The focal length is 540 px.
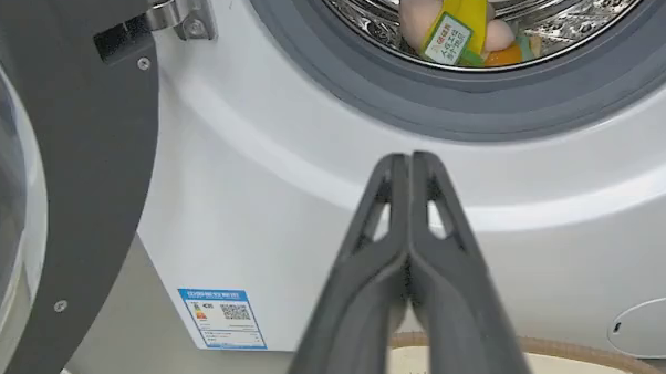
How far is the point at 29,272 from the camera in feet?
0.854

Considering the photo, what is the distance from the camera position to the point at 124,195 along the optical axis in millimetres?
364

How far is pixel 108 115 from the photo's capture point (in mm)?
332

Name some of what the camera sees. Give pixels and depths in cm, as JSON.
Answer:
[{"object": "plush laundry", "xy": [458, 29], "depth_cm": 49.4}]

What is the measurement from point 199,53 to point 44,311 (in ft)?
0.616

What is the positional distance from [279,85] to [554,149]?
0.712 ft

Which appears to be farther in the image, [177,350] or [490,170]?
[177,350]

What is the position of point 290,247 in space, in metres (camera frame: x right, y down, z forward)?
(-0.038, 0.053, 0.498)

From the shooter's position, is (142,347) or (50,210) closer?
(50,210)

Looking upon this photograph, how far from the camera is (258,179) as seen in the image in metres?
0.447

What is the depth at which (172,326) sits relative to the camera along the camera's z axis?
0.710 m

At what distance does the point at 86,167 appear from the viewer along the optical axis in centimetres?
33.3

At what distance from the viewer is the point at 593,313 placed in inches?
19.79

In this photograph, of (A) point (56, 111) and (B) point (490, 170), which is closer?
(A) point (56, 111)

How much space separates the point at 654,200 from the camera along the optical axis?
39.2 centimetres

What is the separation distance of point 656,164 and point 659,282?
0.133 metres

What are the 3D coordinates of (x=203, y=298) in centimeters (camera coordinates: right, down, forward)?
(-12.8, 10.9, 57.5)

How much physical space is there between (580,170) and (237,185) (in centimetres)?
27.6
